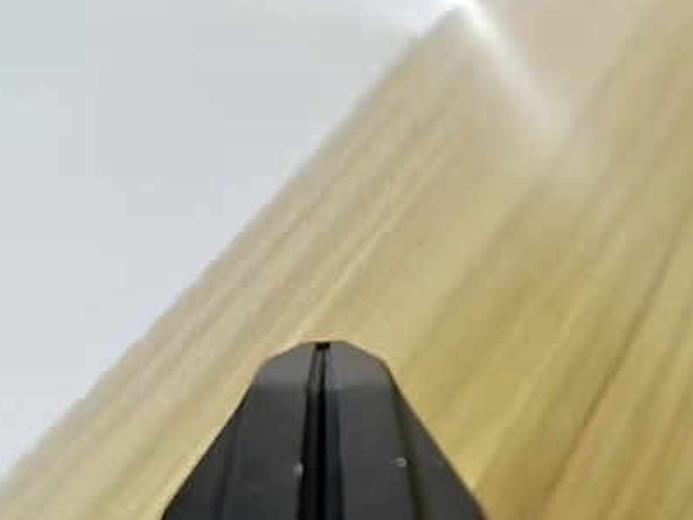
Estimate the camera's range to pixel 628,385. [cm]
Around 14.0 cm.

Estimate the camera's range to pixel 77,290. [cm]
Around 60.0 cm.

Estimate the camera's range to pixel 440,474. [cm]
Around 6.4 cm.

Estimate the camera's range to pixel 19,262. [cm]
Around 57.5 cm.

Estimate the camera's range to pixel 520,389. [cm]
Around 16.3 cm.

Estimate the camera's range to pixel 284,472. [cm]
Around 6.2 cm.

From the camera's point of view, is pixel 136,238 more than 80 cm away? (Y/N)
N.

